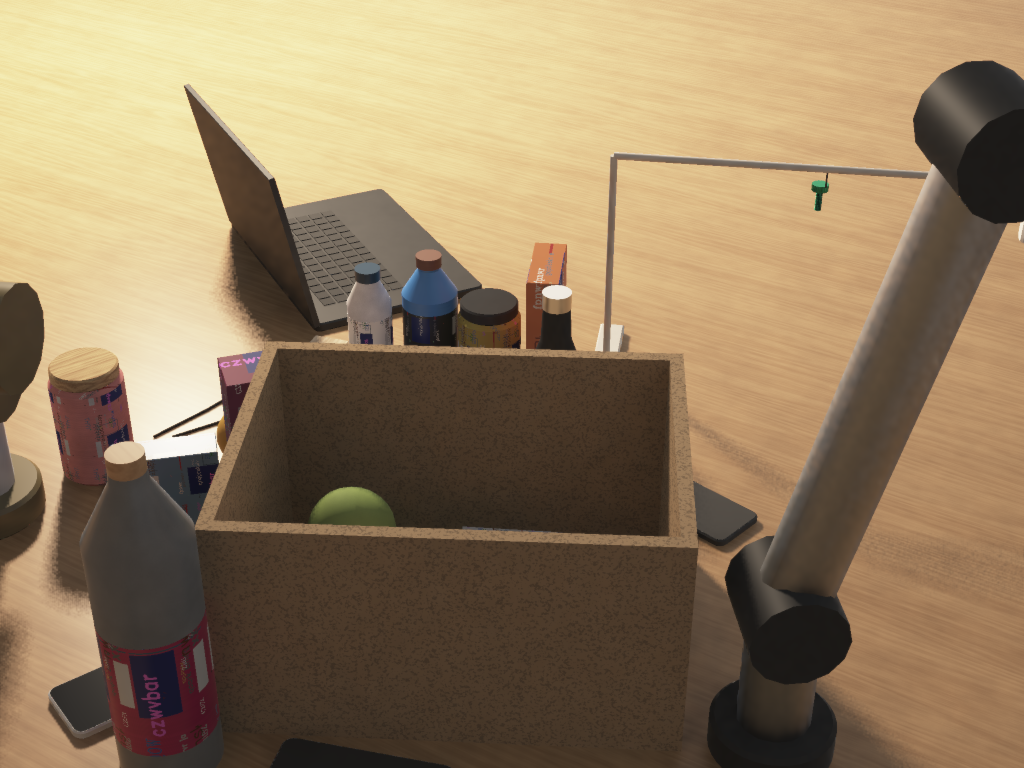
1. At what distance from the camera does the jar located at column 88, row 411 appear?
About 1.58 meters.
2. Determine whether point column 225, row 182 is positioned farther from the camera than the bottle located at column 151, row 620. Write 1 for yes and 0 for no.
1
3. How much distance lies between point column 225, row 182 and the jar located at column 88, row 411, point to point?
About 0.58 meters.
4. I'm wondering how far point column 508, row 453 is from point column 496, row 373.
About 0.09 meters.
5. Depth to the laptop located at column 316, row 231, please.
About 2.14 meters.
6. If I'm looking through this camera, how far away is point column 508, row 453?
About 1.50 meters.
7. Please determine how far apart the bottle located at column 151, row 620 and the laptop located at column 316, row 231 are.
About 1.05 meters.
